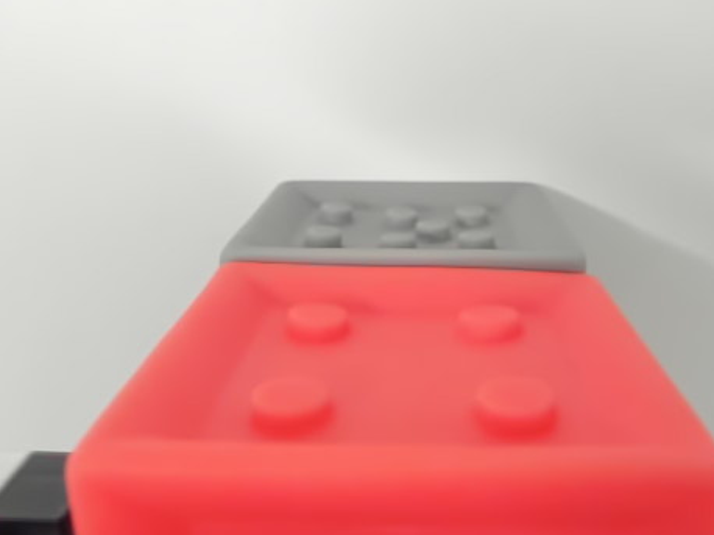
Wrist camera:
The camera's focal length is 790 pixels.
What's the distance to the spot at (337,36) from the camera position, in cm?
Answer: 15.5 centimeters or so.
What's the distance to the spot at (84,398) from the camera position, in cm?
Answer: 18.2 centimeters or so.
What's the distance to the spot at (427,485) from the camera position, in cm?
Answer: 6.6 centimeters or so.
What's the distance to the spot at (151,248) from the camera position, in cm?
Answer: 17.1 centimeters or so.
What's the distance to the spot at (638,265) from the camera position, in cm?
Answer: 16.4 centimeters or so.
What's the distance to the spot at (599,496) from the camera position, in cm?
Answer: 6.6 centimeters or so.
